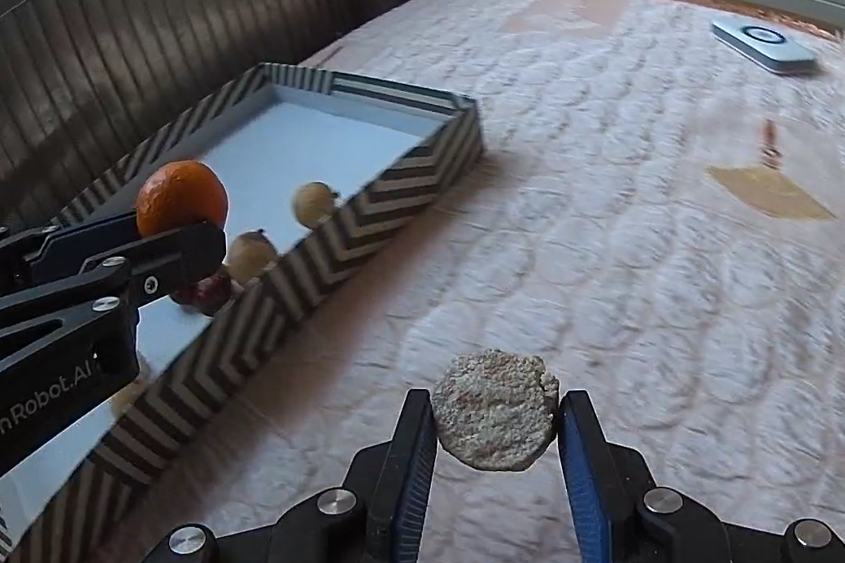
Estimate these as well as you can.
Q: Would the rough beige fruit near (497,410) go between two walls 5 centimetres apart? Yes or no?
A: Yes.
